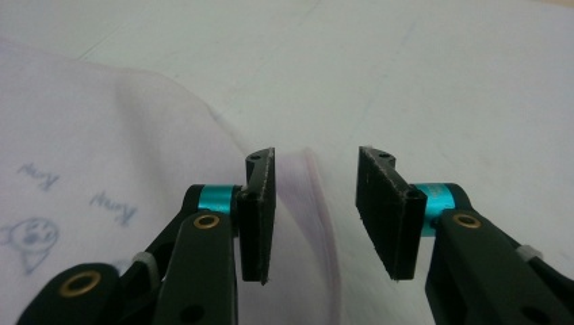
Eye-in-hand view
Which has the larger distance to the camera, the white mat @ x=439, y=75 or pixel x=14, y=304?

The white mat @ x=439, y=75.

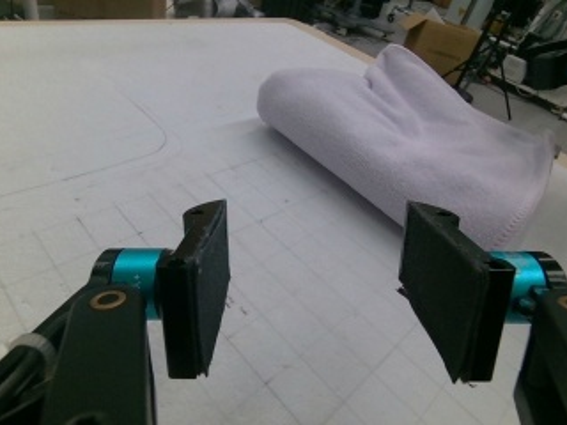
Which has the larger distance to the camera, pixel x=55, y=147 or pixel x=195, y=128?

Pixel x=195, y=128.

